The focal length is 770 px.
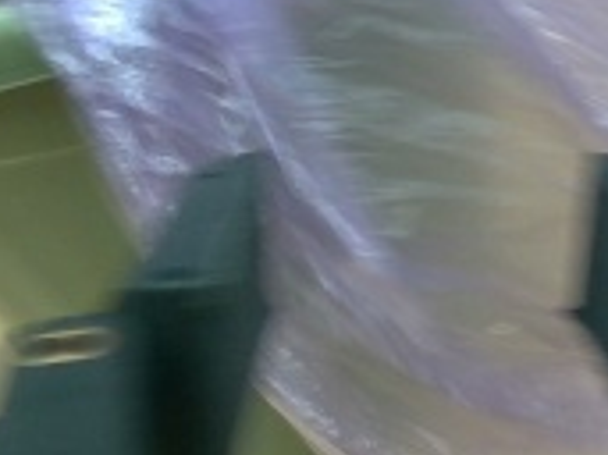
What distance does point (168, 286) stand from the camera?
0.255ft

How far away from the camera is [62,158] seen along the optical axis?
14.3 centimetres

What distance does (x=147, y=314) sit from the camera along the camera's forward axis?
0.078 m

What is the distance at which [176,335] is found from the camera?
0.079 meters

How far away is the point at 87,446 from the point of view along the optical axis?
0.201 feet

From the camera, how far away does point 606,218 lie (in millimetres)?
90

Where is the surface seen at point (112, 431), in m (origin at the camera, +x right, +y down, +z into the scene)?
(-0.015, 0.016, 0.062)

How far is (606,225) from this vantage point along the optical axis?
0.297 ft

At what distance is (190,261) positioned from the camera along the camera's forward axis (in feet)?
0.268

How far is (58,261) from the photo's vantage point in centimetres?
17.1
